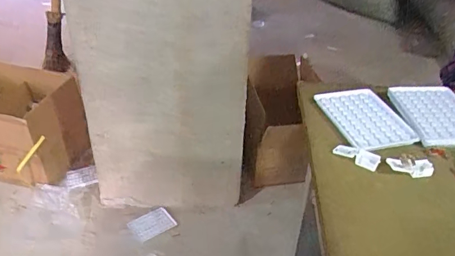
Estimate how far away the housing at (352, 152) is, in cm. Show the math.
Opposite edges: (334, 147), (378, 165)
True size ≈ 5.8 cm
Size in pixels = √((378 − 334)² + (165 − 147)²) = 48 px
Focal length ≈ 430 px
Depth = focal length × true size ÷ size in pixels = 430 × 5.8 ÷ 48 = 52.0 cm
